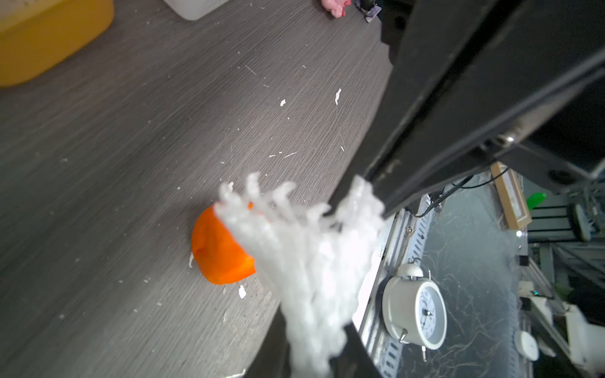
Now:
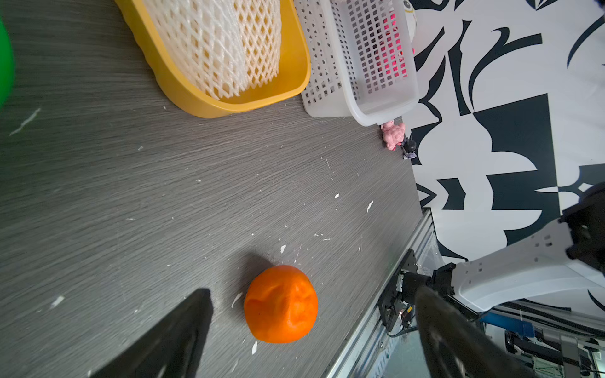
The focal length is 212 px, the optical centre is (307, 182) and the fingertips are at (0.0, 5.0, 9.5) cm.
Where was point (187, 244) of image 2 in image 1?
[91, 230]
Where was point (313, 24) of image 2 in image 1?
out of view
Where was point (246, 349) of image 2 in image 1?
[232, 297]
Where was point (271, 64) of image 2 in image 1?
out of view
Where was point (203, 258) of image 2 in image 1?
[122, 235]
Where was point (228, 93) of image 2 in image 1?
out of view
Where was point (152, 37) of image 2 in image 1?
out of view
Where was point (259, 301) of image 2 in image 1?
[201, 249]
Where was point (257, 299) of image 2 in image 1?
[200, 247]
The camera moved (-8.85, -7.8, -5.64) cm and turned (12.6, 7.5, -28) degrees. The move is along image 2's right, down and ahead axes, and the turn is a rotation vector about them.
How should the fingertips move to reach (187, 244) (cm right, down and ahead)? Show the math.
Same point in image 1: (91, 230)
Lens distortion: small
Without the rotation = (91, 230) rotated by (-12.6, -7.5, 28) degrees = (12, 153)
Shift in x = 12 - 187 = -175 px
Pixels from centre = 12 - 307 = -295 px
Depth = (focal length * move right - pixels from centre * move ahead) / shift = (212 * (-8.85) - (-295) * (-5.64)) / (-175) = (-1876.2 - 1663.8) / (-175) = -3540 / (-175) = 20.2 cm
Right of the camera ≈ -11.5 cm
Down from the camera ≈ 5.6 cm
Offset = (right, down, depth) - fingertips = (-11.5, 5.6, 20.2) - (0.0, 5.0, 9.5) = (-11.5, 0.6, 10.7) cm
Would closing now pinch that exact spot? no
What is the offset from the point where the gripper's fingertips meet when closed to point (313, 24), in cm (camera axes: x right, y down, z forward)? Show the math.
Same point in image 1: out of view, so can't triangulate
Depth by eye ≈ 24.0 cm
Right of the camera ≈ 0.7 cm
Down from the camera ≈ -16.7 cm
Offset = (right, down, depth) - fingertips = (0.7, -16.7, 24.0) - (0.0, 5.0, 9.5) = (0.7, -21.7, 14.5) cm
Would closing now pinch that exact spot? no
